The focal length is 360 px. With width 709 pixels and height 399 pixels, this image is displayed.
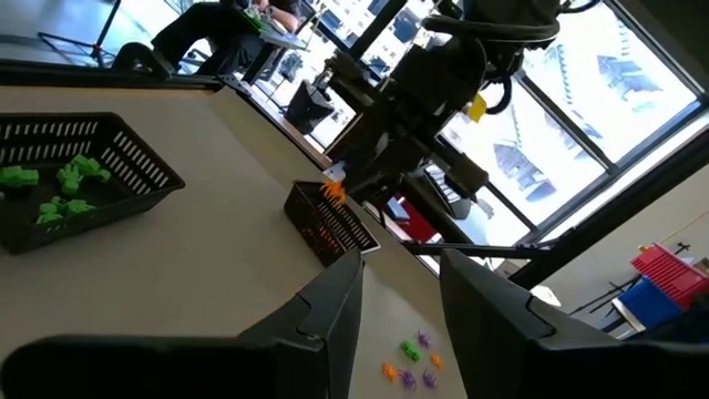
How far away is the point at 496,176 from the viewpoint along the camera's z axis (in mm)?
3320

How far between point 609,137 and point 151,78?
11.409 ft

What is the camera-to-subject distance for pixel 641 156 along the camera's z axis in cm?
290.2

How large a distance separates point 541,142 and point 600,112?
0.501m

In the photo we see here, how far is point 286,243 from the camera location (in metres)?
0.523

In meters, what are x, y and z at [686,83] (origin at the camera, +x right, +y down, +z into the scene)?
(2.559, -0.932, 2.768)

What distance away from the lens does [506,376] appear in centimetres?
6.4

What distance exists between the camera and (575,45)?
2.879 metres

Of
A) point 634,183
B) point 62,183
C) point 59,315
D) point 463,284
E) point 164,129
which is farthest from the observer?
point 634,183

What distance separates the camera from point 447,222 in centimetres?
104.1

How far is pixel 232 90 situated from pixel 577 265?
127.87 inches

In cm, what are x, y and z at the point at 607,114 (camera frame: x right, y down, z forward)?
(207.8, -73.7, 295.4)

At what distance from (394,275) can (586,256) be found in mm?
3003

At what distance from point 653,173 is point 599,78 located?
9.513 ft

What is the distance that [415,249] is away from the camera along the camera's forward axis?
0.743 meters

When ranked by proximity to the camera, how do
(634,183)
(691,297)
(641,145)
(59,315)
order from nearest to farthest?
(59,315)
(634,183)
(691,297)
(641,145)

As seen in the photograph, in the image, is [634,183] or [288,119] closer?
[634,183]

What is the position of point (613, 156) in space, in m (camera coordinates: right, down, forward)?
(2.177, -0.396, 3.027)

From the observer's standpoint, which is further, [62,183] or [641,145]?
[641,145]

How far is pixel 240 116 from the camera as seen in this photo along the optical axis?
2.295 feet

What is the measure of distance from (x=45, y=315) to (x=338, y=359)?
0.293 meters

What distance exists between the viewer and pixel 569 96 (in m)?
2.986

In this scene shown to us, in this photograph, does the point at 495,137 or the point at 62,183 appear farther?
the point at 495,137
